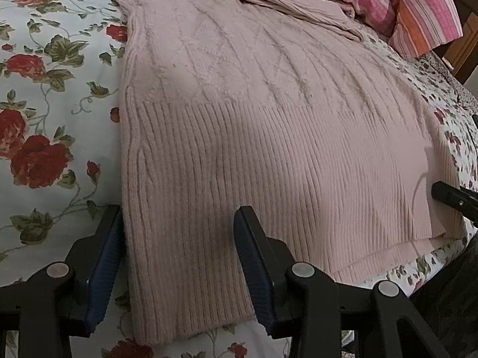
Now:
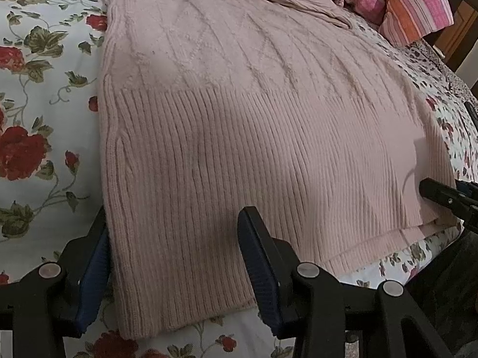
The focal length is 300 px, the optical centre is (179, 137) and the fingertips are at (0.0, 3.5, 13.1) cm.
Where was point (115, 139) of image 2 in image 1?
[137, 151]
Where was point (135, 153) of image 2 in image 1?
[156, 164]
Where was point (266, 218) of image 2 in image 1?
[278, 228]
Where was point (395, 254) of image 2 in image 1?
[401, 267]
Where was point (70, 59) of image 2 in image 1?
[91, 69]
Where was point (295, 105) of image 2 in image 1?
[309, 120]
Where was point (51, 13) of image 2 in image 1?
[71, 22]
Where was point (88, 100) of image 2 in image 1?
[109, 111]
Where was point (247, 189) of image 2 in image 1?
[262, 201]
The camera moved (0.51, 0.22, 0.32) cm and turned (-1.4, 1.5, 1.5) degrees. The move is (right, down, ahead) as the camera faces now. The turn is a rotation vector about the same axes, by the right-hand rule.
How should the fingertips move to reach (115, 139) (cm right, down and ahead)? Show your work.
In image 1: (137, 151)
Lens distortion: small
Corrected for the turn = (137, 151) rotated by (1.4, -1.5, -1.5) degrees = (129, 145)
Shift in x = 129 − 115 = 14 px
Pixels from centre = 129 − 179 = -50 px
Depth = (focal length × move right − pixels from centre × move ahead) / shift = (300 × 0.51 − (-50) × 0.32) / 14 = (153 − (-16)) / 14 = 169 / 14 = 12.1 cm
Right of the camera = (x − centre x) × depth / focal length = (115 − 179) × 12.1 / 300 = -2.6 cm
Down from the camera = (y − centre y) × depth / focal length = (139 − 137) × 12.1 / 300 = 0.1 cm
Offset = (right, down, depth) − fingertips = (-2.6, 0.1, 12.1) − (0.0, 3.5, 13.1) = (-2.6, -3.4, -1.0) cm
If I closed now, would that point be between the fingertips? no
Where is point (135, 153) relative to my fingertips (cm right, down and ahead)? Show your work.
In image 1: (156, 164)
Lens distortion: small
Corrected for the turn = (156, 164) rotated by (1.4, -1.5, -1.5) degrees = (149, 157)
Shift in x = 149 − 135 = 14 px
Pixels from centre = 149 − 179 = -30 px
Depth = (focal length × move right − pixels from centre × move ahead) / shift = (300 × 0.51 − (-30) × 0.32) / 14 = (153 − (-9.6)) / 14 = 162.6 / 14 = 11.6 cm
Right of the camera = (x − centre x) × depth / focal length = (135 − 179) × 11.6 / 300 = -1.7 cm
Down from the camera = (y − centre y) × depth / focal length = (153 − 137) × 11.6 / 300 = 0.6 cm
Offset = (right, down, depth) − fingertips = (-1.7, 0.6, 11.6) − (0.0, 3.5, 13.1) = (-1.7, -2.9, -1.5) cm
If I closed now, would that point be between the fingertips? no
